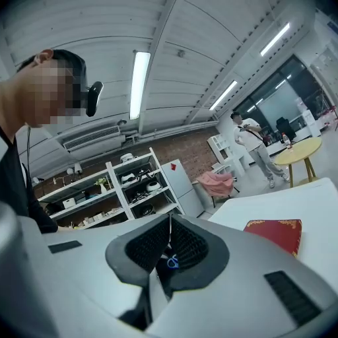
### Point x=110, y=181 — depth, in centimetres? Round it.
Point x=110, y=181 sits about 194cm away.

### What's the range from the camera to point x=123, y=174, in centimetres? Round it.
250cm or so.

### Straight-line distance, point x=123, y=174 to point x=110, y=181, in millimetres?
Straight line: 570mm.

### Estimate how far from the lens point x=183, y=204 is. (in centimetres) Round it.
Approximately 225cm.

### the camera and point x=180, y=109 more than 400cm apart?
No.

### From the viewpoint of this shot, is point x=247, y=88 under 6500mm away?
Yes.

